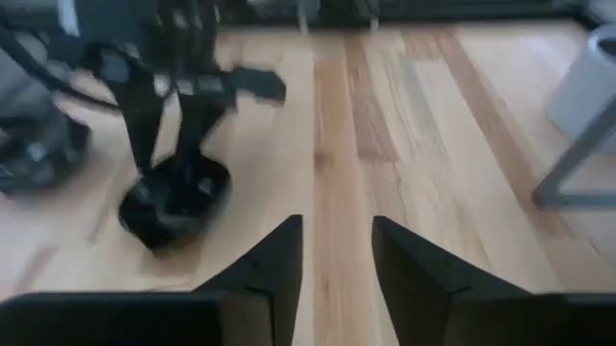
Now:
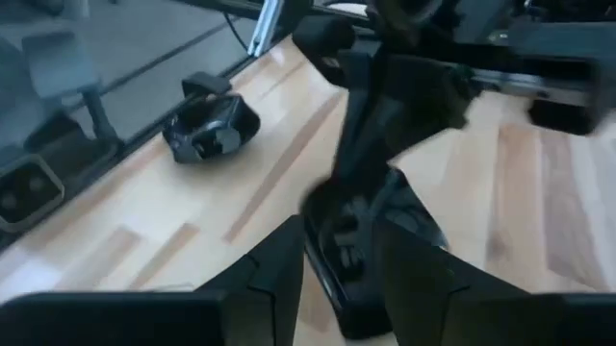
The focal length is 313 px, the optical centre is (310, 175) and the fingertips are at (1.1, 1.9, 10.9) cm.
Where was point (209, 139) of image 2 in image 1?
[39, 163]
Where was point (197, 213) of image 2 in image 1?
[50, 234]
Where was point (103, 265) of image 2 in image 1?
out of view
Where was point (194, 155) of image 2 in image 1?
[27, 180]
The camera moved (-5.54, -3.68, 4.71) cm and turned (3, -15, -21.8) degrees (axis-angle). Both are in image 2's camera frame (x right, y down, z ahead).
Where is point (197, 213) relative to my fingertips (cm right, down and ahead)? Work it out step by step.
Same point in image 1: (50, 234)
Lens distortion: small
With the camera's turn undone = (50, 234) rotated by (-3, 15, 21.8) degrees = (159, 168)
Shift in y = 168 − 213 = -45 px
Pixels from centre = 168 − 175 = -7 px
Depth = (focal length × move down − pixels from centre × move ahead) ÷ shift = (313 × (-3.68) − (-7) × 4.71) ÷ (-45) = (-1151.84 − (-32.97)) ÷ (-45) = -1118.87 ÷ (-45) = 24.9 cm
Right of the camera = (x − centre x) × depth ÷ focal length = (197 − 310) × 24.9 ÷ 313 = -9.0 cm
Down from the camera = (y − centre y) × depth ÷ focal length = (213 − 175) × 24.9 ÷ 313 = 3.0 cm
Offset = (right, down, depth) − fingertips = (-9.0, 3.0, 24.9) − (1.1, 1.9, 10.9) = (-10.1, 1.1, 14.0) cm
Between the fingers? no
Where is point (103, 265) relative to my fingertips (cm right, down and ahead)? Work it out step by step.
Same point in image 1: out of view, so can't triangulate
Depth by eye ≈ 21.8 cm
Right of the camera ≈ -14.6 cm
Down from the camera ≈ 6.4 cm
Offset = (right, down, depth) − fingertips = (-14.6, 6.4, 21.8) − (1.1, 1.9, 10.9) = (-15.7, 4.5, 10.9) cm
Between the fingers? no
